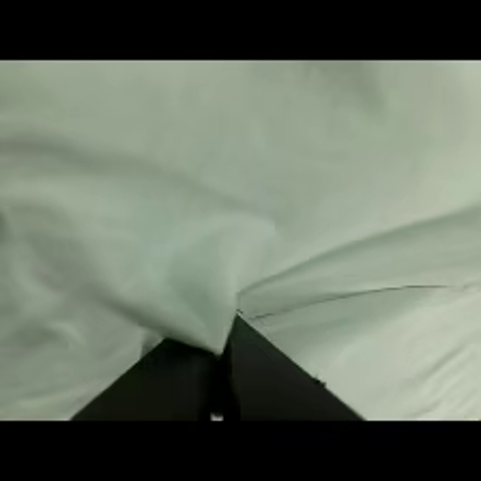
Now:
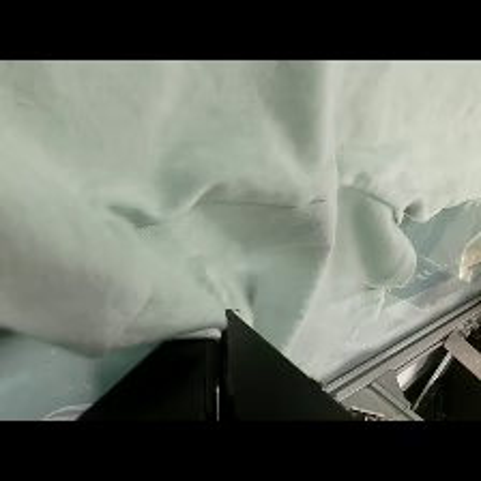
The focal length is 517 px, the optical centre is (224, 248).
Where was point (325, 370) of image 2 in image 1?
out of view
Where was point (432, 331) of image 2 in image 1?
out of view
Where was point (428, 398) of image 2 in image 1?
out of view
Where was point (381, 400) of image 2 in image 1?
out of view
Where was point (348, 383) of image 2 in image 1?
out of view
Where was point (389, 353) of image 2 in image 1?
out of view
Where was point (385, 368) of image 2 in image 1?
out of view
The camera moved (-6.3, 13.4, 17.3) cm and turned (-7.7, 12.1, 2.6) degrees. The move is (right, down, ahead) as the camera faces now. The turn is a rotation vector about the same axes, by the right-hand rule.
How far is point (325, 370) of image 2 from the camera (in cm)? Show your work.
Same point in image 1: out of view, so can't triangulate
Depth ≈ 32.0 cm
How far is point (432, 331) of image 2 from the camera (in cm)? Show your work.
Same point in image 1: out of view, so can't triangulate
Depth ≈ 46.0 cm
